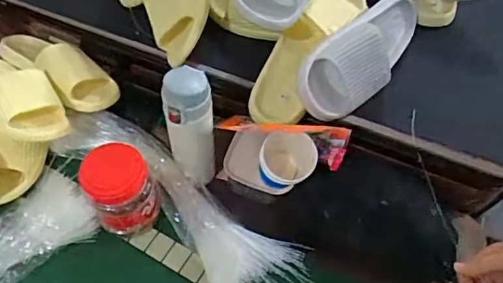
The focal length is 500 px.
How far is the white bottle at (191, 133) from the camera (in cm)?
69.5
